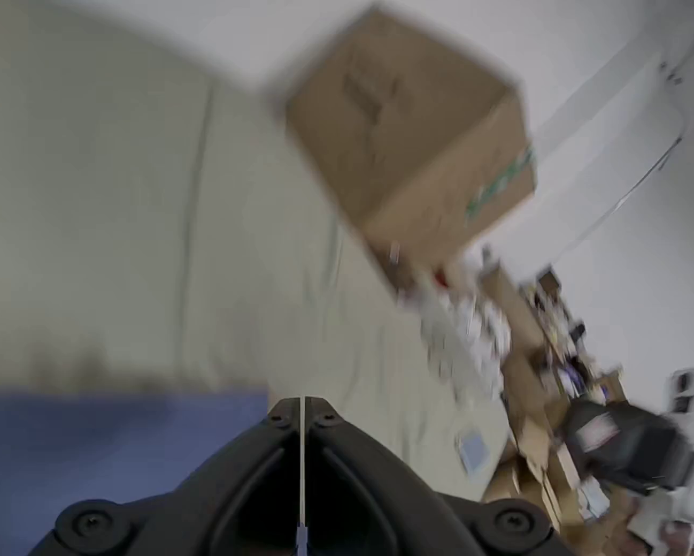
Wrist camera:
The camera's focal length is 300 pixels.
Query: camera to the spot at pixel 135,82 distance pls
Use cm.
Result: About 37.0 cm.
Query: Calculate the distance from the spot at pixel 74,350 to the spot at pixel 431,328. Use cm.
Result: Looks like 70.1 cm.
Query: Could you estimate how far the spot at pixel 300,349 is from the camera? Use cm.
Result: It's 33.8 cm away.
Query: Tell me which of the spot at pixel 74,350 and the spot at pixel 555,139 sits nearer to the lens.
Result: The spot at pixel 74,350, by the look of it.
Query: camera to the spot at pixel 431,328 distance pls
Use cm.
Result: The camera is 72.2 cm from the spot at pixel 431,328.
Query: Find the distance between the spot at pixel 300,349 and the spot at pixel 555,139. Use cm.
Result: Roughly 228.6 cm in a straight line.
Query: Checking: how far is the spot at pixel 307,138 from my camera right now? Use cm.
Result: Depth: 86.4 cm.
